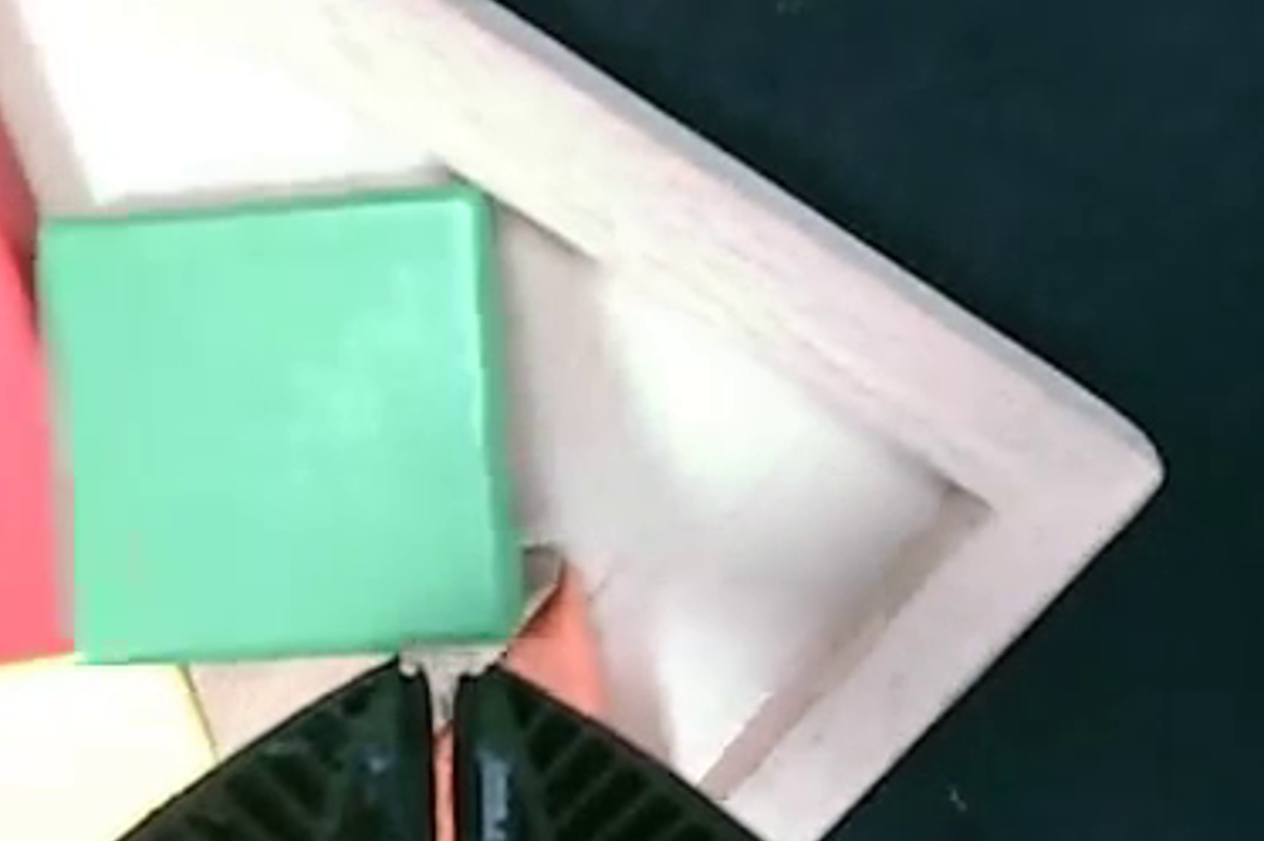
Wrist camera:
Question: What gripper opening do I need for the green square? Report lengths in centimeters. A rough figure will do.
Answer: About 4 centimeters.

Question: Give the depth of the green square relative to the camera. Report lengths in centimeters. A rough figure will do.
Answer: About 12 centimeters.

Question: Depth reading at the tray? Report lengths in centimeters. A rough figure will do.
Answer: About 13 centimeters.

